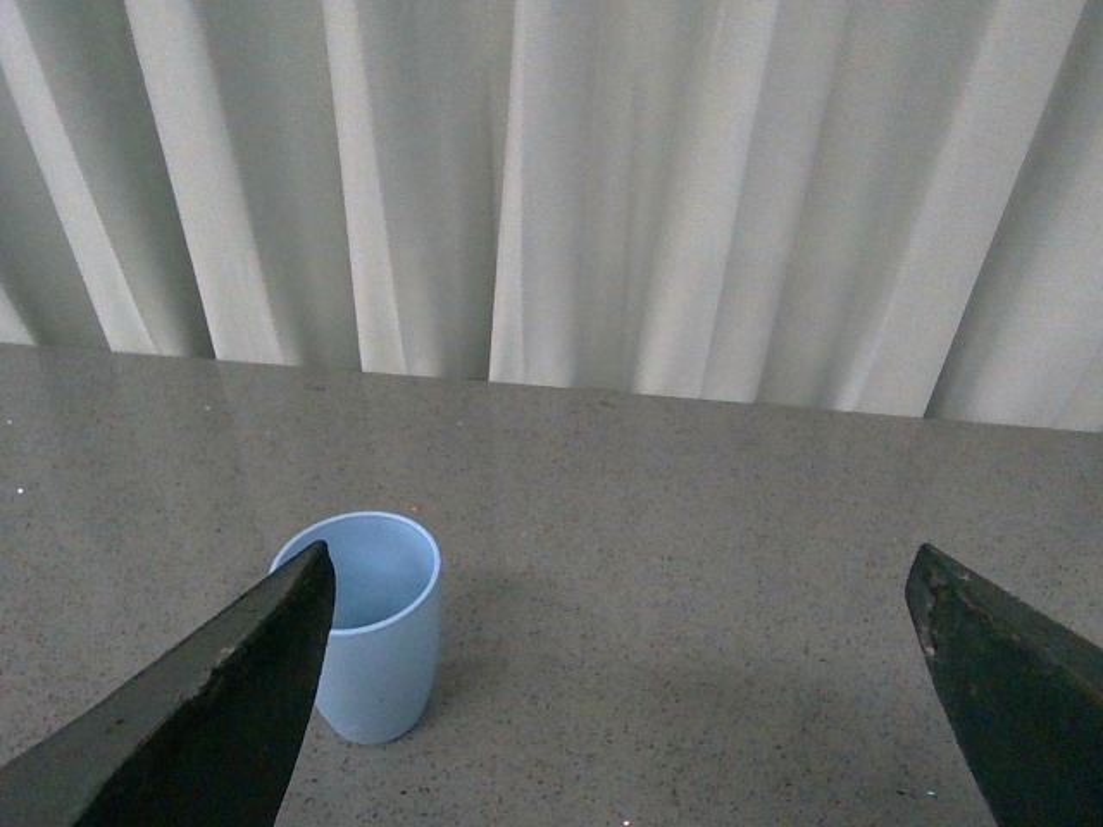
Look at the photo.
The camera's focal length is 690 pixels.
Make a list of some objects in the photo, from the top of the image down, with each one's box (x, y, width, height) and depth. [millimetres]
white curtain: [0, 0, 1103, 431]; 570 mm
light blue cup: [271, 512, 170, 232]; 304 mm

